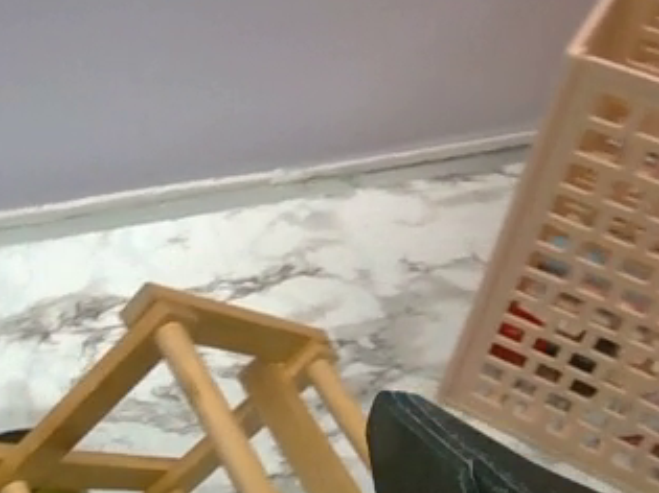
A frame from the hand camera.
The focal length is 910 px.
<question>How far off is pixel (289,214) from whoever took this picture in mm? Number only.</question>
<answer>718</answer>
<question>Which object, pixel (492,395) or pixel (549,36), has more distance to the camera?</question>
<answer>pixel (549,36)</answer>
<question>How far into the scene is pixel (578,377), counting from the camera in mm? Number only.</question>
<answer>543</answer>
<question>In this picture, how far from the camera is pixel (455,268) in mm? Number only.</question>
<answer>697</answer>
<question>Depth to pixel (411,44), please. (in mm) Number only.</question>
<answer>705</answer>
